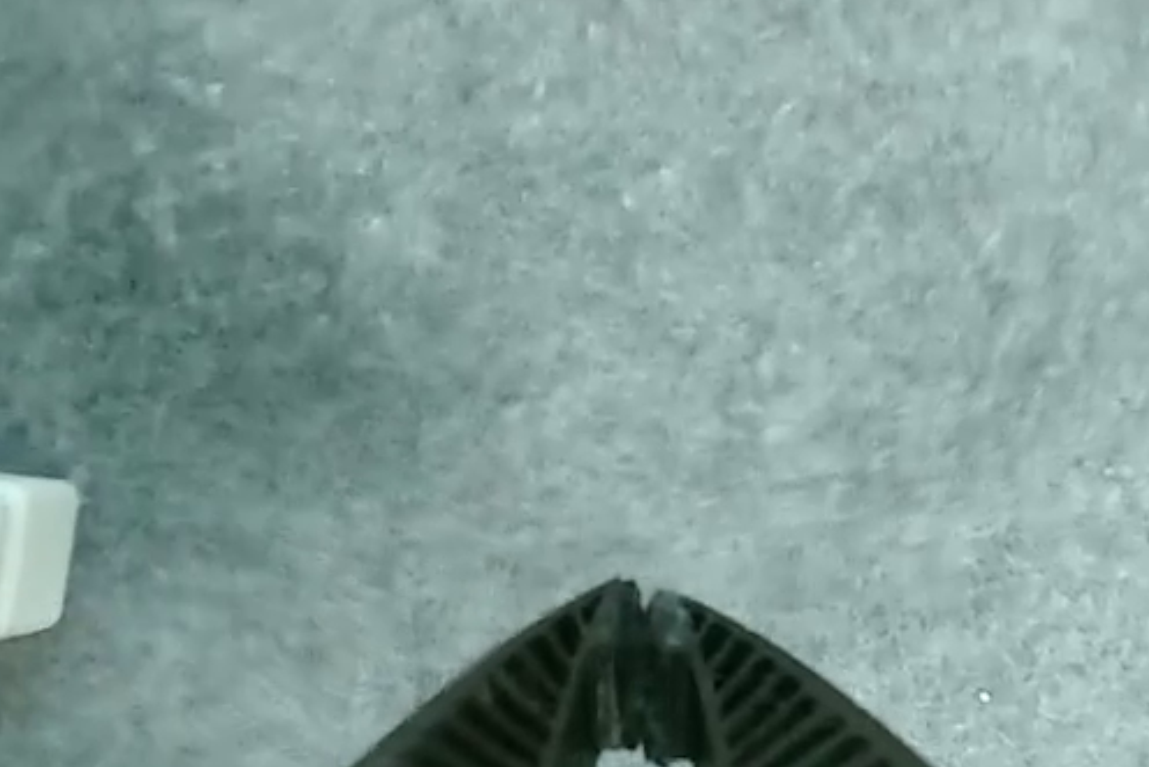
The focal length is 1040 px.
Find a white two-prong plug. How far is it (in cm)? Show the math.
Location: (17, 517)
Endpoints: (20, 476), (20, 633)
Apparent span = 633 - 476 = 157 px
Actual span ≈ 2.9 cm
Distance from the camera = focal length * actual span / apparent span = 1040 * 2.9 / 157 = 19.2 cm
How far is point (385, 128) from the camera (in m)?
0.22
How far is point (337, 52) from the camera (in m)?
0.23
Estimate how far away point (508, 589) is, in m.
0.22
